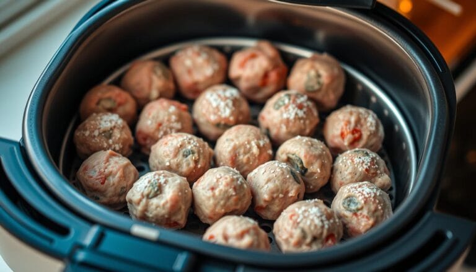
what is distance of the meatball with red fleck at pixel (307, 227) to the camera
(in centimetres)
Somewhere near 45.3 centimetres.
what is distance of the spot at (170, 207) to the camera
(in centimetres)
Somewhere near 46.6 centimetres.
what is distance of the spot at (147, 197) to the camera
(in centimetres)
Somewhere near 47.0 centimetres.
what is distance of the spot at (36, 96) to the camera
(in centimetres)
Somewhere near 47.2 centimetres.
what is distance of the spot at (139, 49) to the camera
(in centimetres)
Somewhere near 57.9 centimetres.
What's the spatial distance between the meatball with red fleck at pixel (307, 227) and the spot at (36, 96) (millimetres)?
approx 170 millimetres
